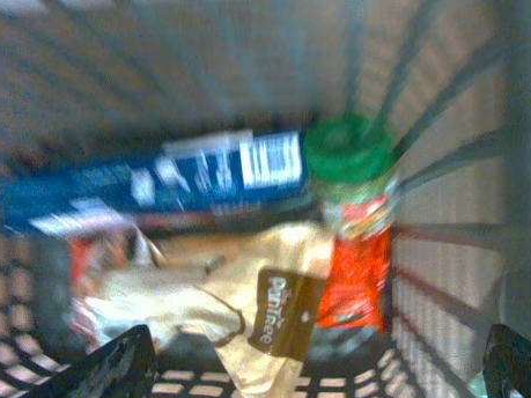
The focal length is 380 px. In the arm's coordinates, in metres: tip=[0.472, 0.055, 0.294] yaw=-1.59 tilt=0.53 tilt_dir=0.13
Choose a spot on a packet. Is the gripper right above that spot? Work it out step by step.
Packet: at (242, 301)
Spot straight below the gripper: (347, 273)
Error right in the image ≈ -0.083 m
Error up in the image ≈ -0.021 m
Image right, in the arm's axes = (cos(yaw), sin(yaw)) = (cos(-1.59), sin(-1.59)) = (-0.019, -1.000)
Image up, in the arm's axes = (-sin(yaw), cos(yaw)) = (1.000, -0.019)
Move = error right · image right + error up · image up = -0.083 · (-0.019, -1.000) + (-0.021) · (1.000, -0.019) = (-0.019, 0.083) m
Goal = tip + move = (0.472, 0.055) + (-0.019, 0.083) = (0.453, 0.138) m
Length of the move = √((-0.019)² + 0.083²) = 0.085 m
Lined up (within 0.02 m)? 0.085 ≥ 0.02, so no
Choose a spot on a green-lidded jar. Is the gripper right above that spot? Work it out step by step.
Green-lidded jar: at (347, 146)
Spot straight below the gripper: (347, 273)
Error right in the image ≈ 0.002 m
Error up in the image ≈ 0.099 m
Image right, in the arm's axes = (cos(yaw), sin(yaw)) = (cos(-1.59), sin(-1.59)) = (-0.019, -1.000)
Image up, in the arm's axes = (-sin(yaw), cos(yaw)) = (1.000, -0.019)
Move = error right · image right + error up · image up = 0.002 · (-0.019, -1.000) + 0.099 · (1.000, -0.019) = (0.099, -0.004) m
Goal = tip + move = (0.472, 0.055) + (0.099, -0.004) = (0.571, 0.051) m
Length of the move = √(0.099² + (-0.004)²) = 0.099 m
Lined up (within 0.02 m)? 0.099 ≥ 0.02, so no
